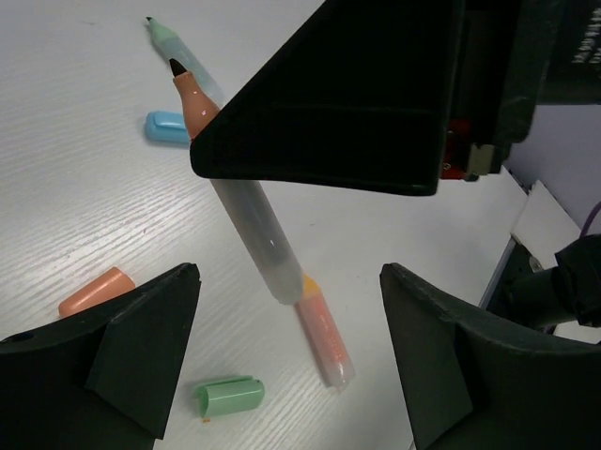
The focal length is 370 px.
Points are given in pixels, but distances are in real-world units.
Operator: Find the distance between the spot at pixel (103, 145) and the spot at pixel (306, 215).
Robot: 7.0 inches
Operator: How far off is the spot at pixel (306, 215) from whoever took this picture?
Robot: 13.7 inches
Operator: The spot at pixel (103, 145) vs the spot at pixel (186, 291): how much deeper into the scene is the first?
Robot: 5.6 inches
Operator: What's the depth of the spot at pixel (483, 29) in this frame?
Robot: 3.8 inches
